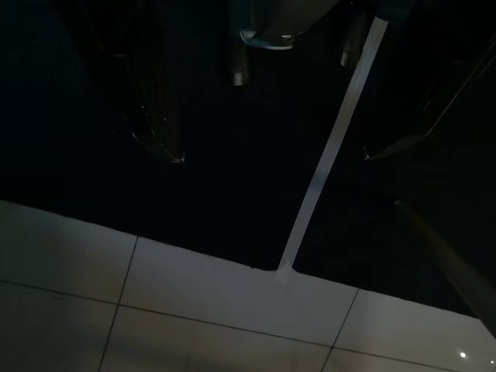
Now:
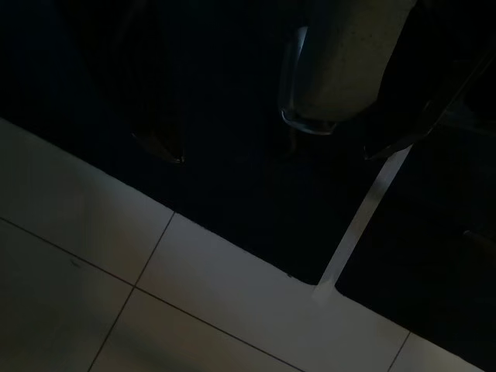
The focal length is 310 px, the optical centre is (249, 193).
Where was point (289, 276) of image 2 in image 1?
[252, 268]
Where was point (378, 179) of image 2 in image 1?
[318, 170]
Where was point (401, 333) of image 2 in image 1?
[352, 291]
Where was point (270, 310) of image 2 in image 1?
[241, 297]
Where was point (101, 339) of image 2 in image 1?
[100, 351]
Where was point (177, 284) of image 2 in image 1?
[155, 294]
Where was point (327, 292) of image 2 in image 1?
[286, 274]
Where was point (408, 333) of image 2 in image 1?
[357, 290]
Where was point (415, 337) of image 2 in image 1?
[363, 291]
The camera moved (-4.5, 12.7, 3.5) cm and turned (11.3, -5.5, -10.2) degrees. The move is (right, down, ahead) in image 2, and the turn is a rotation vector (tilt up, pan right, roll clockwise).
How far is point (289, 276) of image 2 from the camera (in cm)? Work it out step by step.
Same point in image 1: (252, 268)
Lens distortion: small
Without the rotation = (252, 268) rotated by (-11.3, 5.5, 10.2) degrees = (263, 339)
Shift in y = 339 - 276 = 63 px
Pixels from centre = 339 - 193 = 146 px
Depth = (focal length * move down - pixels from centre * move ahead) / shift = (310 * 12.7 - 146 * 3.5) / 63 = (3937 - 511) / 63 = 3426 / 63 = 54.4 cm
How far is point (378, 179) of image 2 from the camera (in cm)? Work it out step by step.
Same point in image 1: (318, 170)
Lens distortion: small
Without the rotation = (318, 170) rotated by (-11.3, 5.5, 10.2) degrees = (348, 247)
Shift in y = 247 - 179 = 68 px
Pixels from centre = 247 - 193 = 54 px
Depth = (focal length * move down - pixels from centre * move ahead) / shift = (310 * 12.7 - 54 * 3.5) / 68 = (3937 - 189) / 68 = 3748 / 68 = 55.1 cm
